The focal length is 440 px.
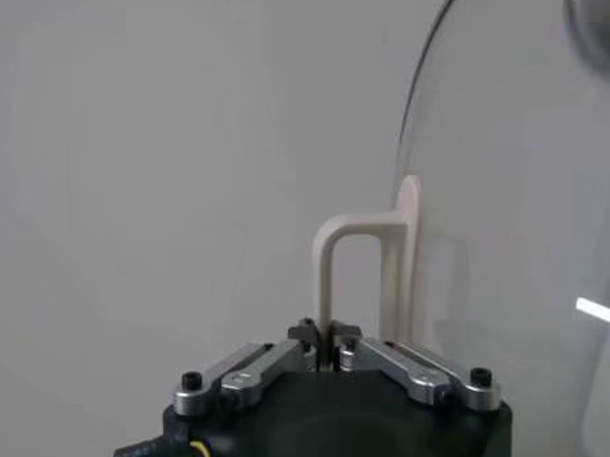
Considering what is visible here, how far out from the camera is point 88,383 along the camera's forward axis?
62.6 centimetres

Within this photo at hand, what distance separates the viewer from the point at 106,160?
55.2 centimetres

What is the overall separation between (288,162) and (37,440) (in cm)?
57.1

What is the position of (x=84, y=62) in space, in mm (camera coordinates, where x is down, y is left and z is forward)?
(-203, 271, 526)

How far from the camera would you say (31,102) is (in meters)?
0.54

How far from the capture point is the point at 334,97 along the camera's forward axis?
1.697 feet

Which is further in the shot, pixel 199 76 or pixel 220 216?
pixel 220 216

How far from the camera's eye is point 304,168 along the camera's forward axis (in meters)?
0.54

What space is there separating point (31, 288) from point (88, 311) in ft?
0.28

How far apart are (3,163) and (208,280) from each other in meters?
0.31

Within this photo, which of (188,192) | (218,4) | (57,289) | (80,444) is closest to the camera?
(218,4)

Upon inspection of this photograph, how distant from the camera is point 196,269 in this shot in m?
0.58

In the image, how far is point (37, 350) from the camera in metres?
0.62

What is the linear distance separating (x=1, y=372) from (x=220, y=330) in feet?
1.11

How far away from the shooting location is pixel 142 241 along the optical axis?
1.881 ft

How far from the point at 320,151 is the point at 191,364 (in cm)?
34.4

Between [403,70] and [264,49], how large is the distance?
165mm

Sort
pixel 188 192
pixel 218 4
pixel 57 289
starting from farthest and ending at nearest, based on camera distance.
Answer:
pixel 57 289 > pixel 188 192 > pixel 218 4

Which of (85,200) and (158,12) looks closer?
(158,12)

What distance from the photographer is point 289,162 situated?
0.54 metres

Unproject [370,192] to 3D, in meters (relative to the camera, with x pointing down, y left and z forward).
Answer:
(-0.044, -0.081, 0.540)

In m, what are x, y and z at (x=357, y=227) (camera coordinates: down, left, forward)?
(-0.001, -0.027, 0.227)

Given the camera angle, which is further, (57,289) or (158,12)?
(57,289)
